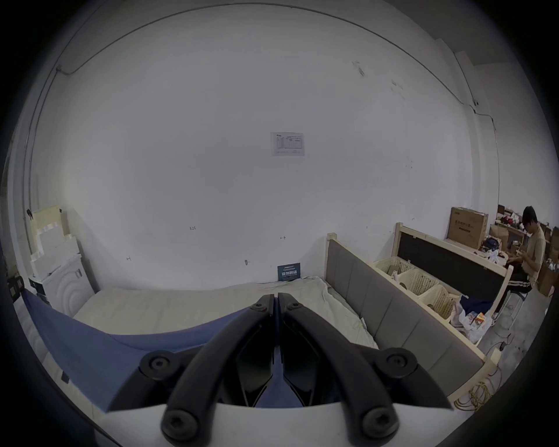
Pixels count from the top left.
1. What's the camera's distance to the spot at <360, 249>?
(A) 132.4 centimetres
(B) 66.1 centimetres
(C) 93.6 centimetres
A
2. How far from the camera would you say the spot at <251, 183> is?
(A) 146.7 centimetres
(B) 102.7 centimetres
B
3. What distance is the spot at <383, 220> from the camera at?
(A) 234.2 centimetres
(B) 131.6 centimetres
B
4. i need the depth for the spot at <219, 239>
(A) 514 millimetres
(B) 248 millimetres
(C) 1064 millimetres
C
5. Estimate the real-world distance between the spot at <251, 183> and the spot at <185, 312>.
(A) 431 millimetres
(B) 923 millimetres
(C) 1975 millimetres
B
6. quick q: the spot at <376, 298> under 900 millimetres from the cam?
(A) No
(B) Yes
B
